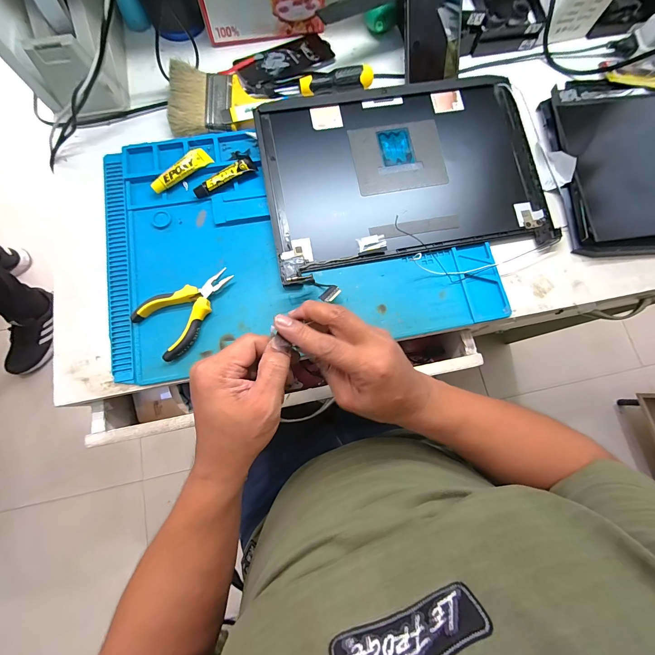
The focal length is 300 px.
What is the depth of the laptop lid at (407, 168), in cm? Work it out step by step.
Opposite edges: (266, 197), (533, 156)
Physical size across the view ≈ 35.7 cm
Size in the image = √((533 - 266)² + (197 - 156)²) = 270 px
Depth = focal length × physical size / size in the image = 300 × 35.7 / 270 = 39.7 cm
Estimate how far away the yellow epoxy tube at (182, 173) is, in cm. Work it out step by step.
Opposite edges: (150, 186), (207, 153)
Physical size across the view ≈ 8.6 cm
Size in the image = √((207 - 150)² + (186 - 153)²) = 66 px
Depth = focal length × physical size / size in the image = 300 × 8.6 / 66 = 39.1 cm
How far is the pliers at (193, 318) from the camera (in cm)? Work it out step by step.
Opposite edges: (225, 268), (164, 361)
Physical size across the view ≈ 13.0 cm
Size in the image = √((225 - 164)² + (361 - 268)²) = 111 px
Depth = focal length × physical size / size in the image = 300 × 13.0 / 111 = 35.1 cm
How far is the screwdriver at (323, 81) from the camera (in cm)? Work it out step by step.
Opposite edges: (273, 88), (374, 75)
Physical size across the view ≈ 14.5 cm
Size in the image = √((374 - 273)² + (88 - 75)²) = 102 px
Depth = focal length × physical size / size in the image = 300 × 14.5 / 102 = 42.6 cm
